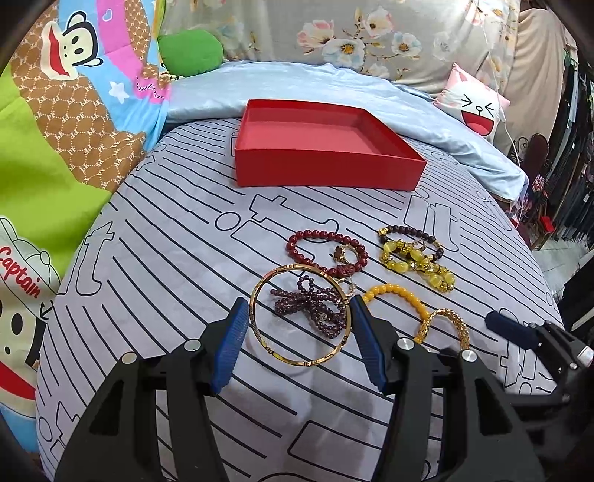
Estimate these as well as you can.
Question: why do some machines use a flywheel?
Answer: It stores rotational energy and smooths out changes in speed.

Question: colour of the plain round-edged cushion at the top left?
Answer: green

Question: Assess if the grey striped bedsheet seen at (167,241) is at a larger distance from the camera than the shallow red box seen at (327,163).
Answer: no

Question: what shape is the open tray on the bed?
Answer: rectangular, with low sides

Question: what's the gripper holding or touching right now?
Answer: a thin gold bangle, it looks like

